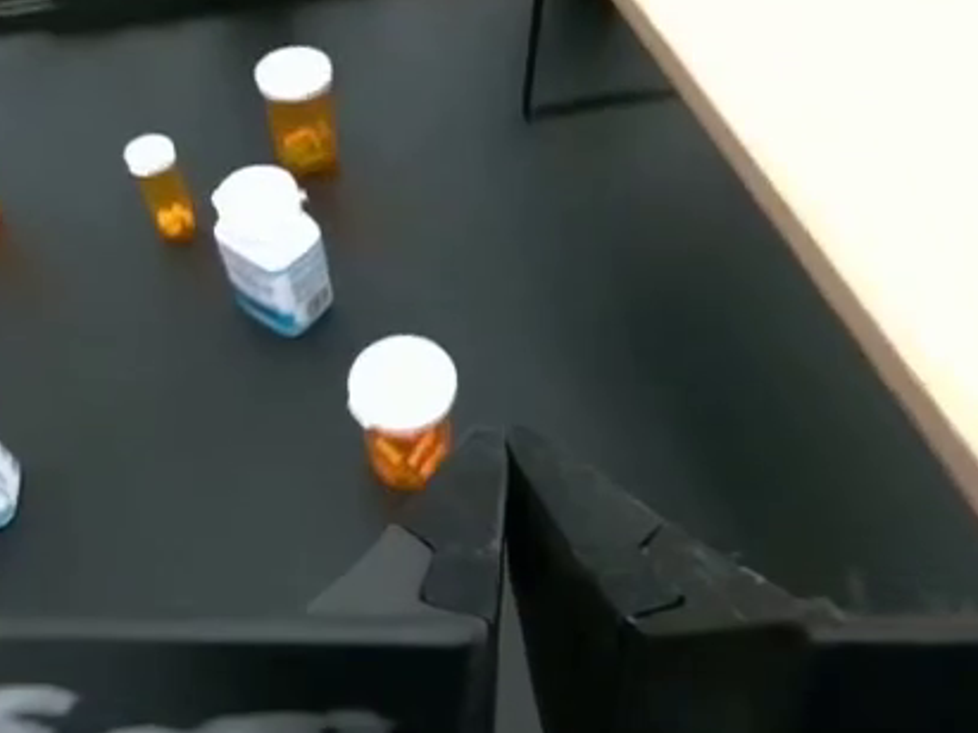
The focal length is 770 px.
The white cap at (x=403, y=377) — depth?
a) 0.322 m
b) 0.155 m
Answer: a
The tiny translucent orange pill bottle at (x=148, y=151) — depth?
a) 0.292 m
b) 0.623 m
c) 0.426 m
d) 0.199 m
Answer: c
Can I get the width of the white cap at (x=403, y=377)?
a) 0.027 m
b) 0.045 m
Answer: b
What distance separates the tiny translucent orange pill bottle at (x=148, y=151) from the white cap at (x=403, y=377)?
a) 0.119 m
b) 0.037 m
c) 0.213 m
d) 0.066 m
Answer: c
